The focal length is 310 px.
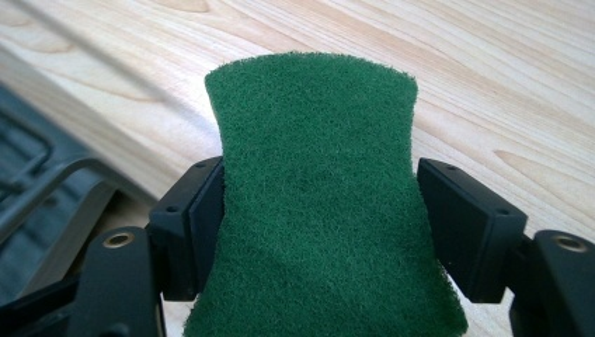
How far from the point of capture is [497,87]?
165 millimetres

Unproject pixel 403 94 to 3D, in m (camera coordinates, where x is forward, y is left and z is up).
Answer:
(0.094, -0.033, 0.023)

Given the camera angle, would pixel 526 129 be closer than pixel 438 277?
No

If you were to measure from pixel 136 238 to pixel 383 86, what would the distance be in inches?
3.09

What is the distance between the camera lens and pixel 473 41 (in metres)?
0.18

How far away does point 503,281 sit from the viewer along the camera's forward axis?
0.225 ft

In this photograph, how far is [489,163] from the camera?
148 mm

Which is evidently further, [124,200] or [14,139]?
[124,200]

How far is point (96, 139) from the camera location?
0.15 metres

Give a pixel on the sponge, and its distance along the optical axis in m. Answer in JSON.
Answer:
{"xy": [316, 195], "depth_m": 0.082}

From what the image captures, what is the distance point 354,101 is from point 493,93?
11.7 centimetres

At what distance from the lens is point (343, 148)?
0.09 meters

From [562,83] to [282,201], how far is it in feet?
0.60

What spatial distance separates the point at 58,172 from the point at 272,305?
7.0 cm

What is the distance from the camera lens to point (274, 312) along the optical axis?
7.2 centimetres

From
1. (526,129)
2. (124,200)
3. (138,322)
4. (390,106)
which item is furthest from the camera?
(526,129)

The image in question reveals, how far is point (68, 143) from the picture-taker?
9.6 centimetres

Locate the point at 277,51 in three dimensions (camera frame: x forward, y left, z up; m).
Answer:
(0.169, 0.011, 0.065)
